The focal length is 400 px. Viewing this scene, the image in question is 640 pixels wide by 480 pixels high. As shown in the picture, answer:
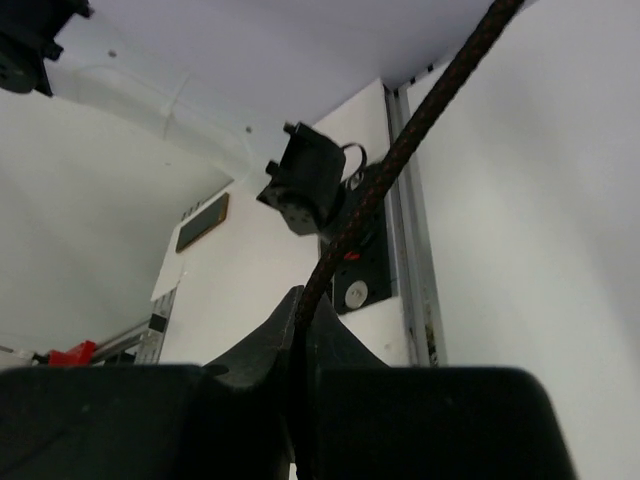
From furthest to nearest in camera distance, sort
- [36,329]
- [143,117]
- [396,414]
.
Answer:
1. [36,329]
2. [143,117]
3. [396,414]

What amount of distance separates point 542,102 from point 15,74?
1.486 ft

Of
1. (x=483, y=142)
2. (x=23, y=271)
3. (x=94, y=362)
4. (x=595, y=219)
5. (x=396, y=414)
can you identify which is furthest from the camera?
(x=23, y=271)

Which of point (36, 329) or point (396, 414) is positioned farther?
point (36, 329)

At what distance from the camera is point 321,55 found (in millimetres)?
588

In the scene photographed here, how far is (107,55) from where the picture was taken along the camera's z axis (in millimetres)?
303

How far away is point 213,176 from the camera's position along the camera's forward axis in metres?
0.847

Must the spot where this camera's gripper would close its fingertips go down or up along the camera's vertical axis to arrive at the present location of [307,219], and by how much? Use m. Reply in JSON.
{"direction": "up", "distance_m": 0.042}

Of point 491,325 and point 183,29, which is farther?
point 183,29

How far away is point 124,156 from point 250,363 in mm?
864

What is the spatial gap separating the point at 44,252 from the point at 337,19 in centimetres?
104.6

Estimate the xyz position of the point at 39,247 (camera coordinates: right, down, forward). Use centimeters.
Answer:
(-78.8, 1.3, 109.0)

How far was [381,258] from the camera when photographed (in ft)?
1.375

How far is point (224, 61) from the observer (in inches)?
23.85

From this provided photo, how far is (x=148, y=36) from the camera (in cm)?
58.0

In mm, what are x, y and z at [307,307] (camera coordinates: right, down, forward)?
(-4, 18, 112)

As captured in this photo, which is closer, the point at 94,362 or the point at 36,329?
the point at 94,362

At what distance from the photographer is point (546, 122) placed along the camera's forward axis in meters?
0.363

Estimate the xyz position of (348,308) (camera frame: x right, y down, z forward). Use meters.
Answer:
(0.028, 0.069, 0.420)

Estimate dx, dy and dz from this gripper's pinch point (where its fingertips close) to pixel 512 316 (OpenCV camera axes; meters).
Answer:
(0.151, 0.037, 0.152)

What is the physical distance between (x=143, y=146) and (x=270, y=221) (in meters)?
0.347

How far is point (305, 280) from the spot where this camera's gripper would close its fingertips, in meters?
0.360

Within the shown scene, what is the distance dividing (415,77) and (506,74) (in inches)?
7.46

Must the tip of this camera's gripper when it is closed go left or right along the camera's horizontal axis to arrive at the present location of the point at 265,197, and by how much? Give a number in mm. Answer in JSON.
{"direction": "left", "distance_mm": 49}

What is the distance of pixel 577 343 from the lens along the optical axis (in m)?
0.261

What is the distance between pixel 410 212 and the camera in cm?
43.5

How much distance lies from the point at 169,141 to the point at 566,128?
352mm
